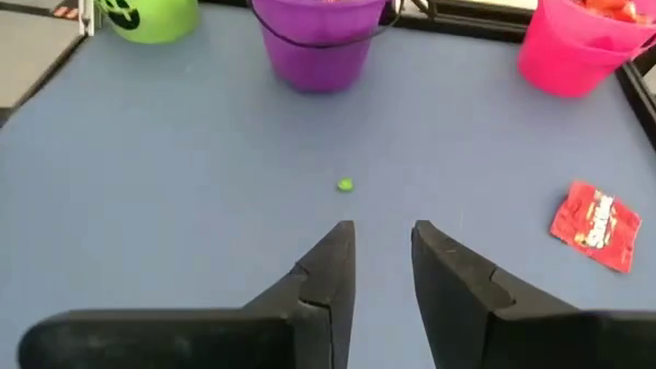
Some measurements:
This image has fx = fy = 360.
As seen in the photo, from the gripper the red candy wrapper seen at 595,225 is off to the right.
If the red candy wrapper were picked up and set down at the green basket seen at 147,2, it would have traveled across the image to the left.
the on-screen vertical direction for getting the red candy wrapper to the green basket seen at 147,2 is up
